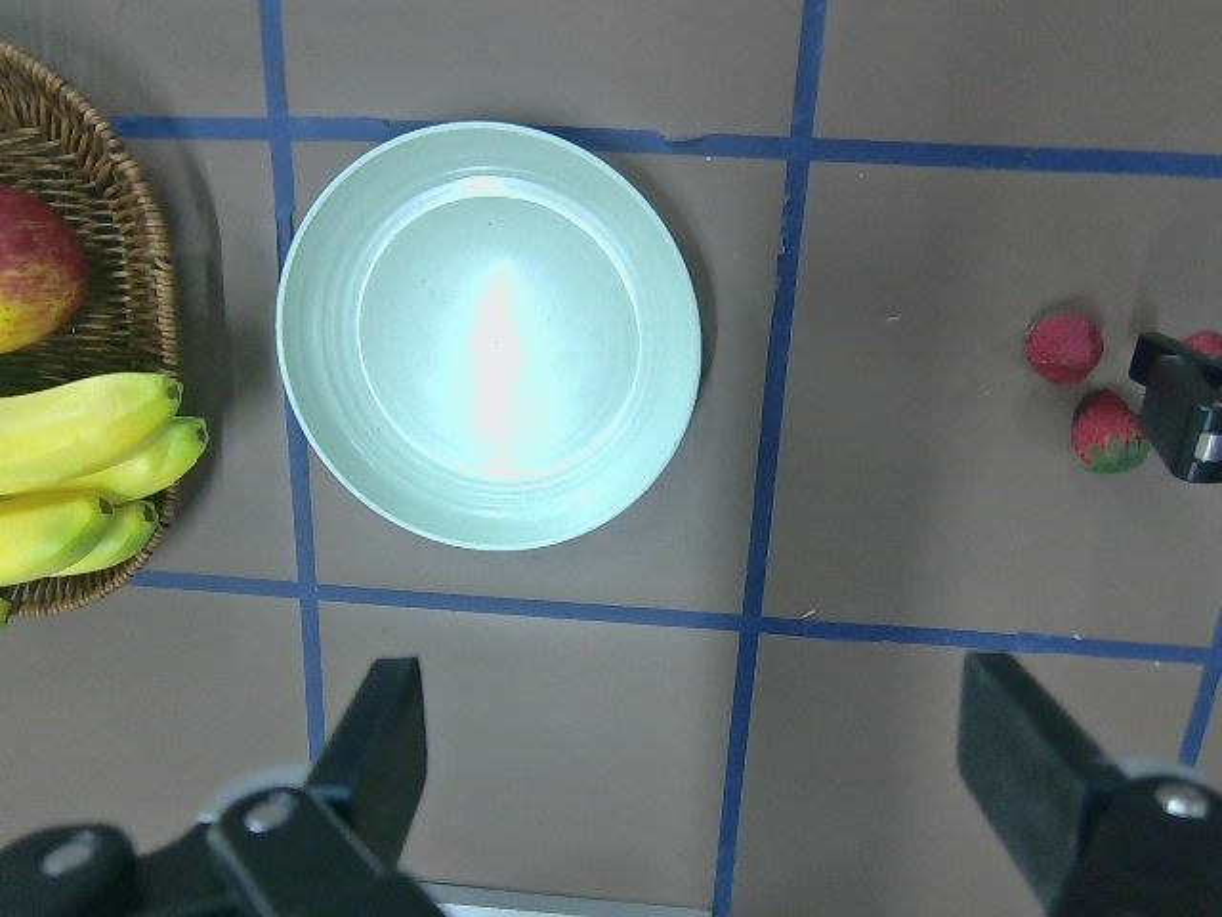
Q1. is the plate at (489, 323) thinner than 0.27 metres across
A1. yes

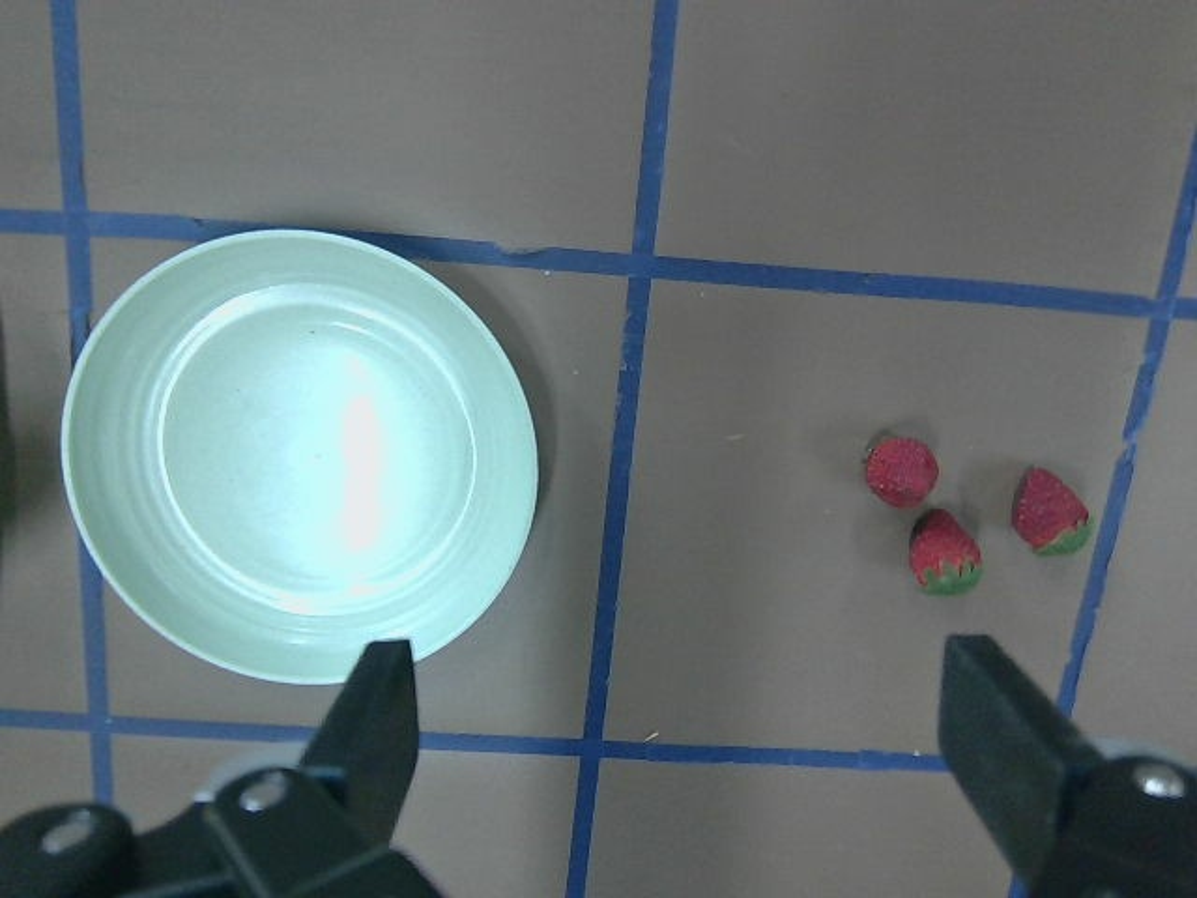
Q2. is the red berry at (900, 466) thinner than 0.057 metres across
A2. yes

